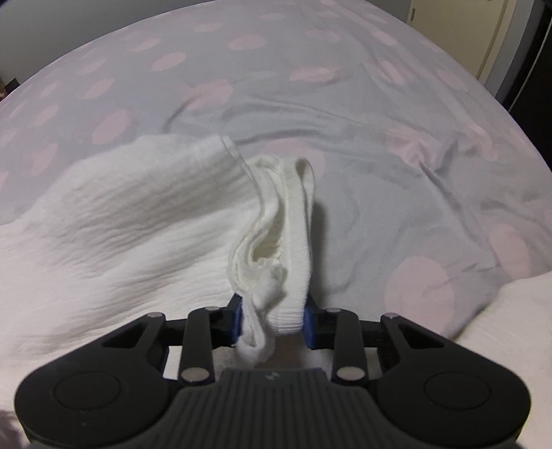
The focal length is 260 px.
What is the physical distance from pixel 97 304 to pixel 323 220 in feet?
0.62

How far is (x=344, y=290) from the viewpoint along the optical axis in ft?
0.66

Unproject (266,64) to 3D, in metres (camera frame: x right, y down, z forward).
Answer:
(-0.013, -0.251, 0.361)

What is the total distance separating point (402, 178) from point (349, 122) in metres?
0.09

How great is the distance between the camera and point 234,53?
1.274 feet

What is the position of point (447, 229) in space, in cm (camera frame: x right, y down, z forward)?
(17.0, 0.3, 22.3)

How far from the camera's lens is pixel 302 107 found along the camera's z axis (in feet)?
0.99

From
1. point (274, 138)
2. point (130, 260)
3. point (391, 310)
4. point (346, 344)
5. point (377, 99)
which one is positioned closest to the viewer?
point (346, 344)

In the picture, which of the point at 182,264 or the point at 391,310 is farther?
the point at 391,310

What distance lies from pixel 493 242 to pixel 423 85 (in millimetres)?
282

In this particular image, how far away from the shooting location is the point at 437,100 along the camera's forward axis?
0.32 m

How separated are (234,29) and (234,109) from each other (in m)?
0.33

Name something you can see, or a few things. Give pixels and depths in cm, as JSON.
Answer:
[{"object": "sheet", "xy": [385, 149], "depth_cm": 26.9}]

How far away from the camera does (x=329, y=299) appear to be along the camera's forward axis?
198 millimetres

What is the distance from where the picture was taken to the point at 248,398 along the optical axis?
0.152ft

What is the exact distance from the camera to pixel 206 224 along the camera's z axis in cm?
15.7

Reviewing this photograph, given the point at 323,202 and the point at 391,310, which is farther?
the point at 323,202

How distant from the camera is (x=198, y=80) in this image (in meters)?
0.35
